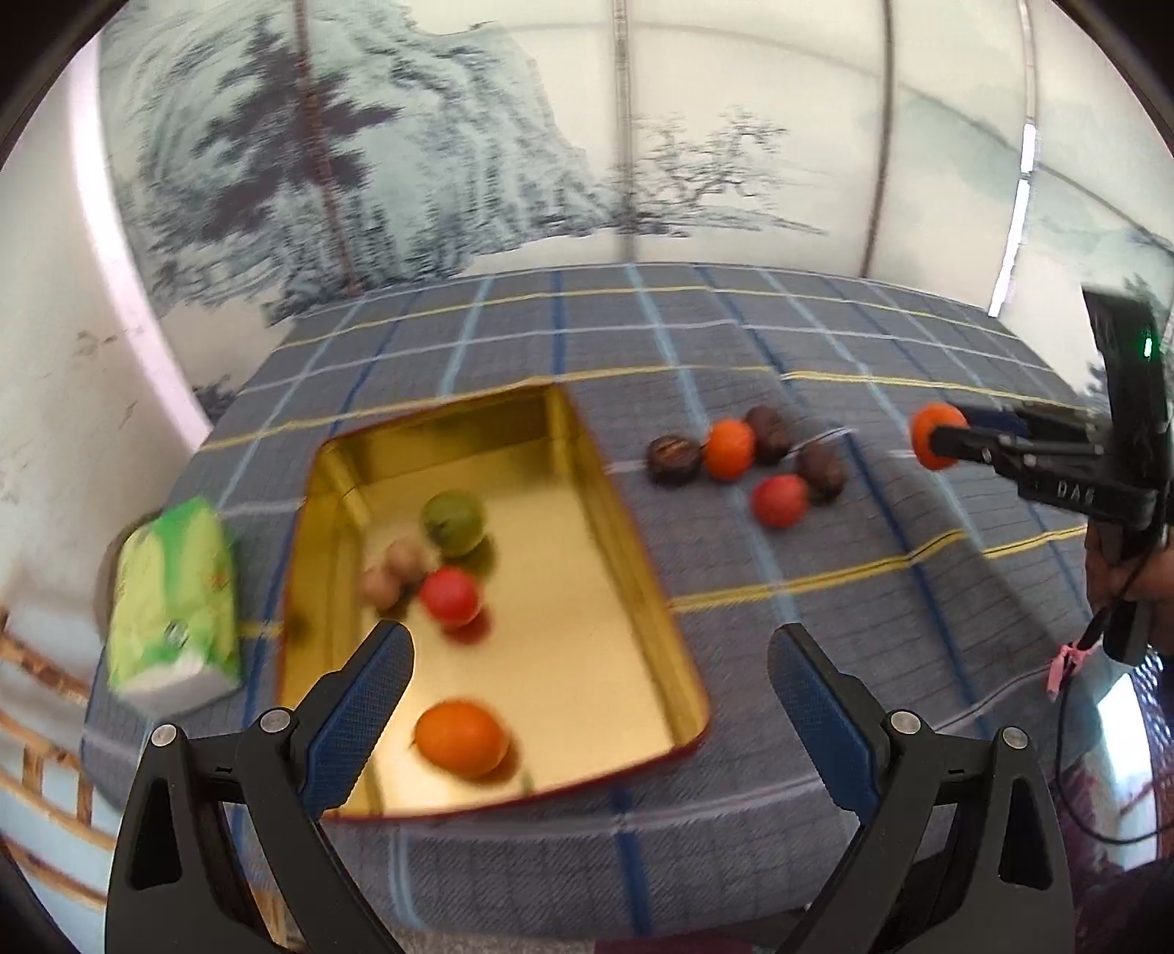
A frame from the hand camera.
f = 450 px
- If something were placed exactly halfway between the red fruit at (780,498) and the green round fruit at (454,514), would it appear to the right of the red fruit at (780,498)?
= no
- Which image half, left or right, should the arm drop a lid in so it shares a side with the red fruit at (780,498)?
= right
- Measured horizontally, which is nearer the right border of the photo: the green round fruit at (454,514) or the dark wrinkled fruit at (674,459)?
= the dark wrinkled fruit
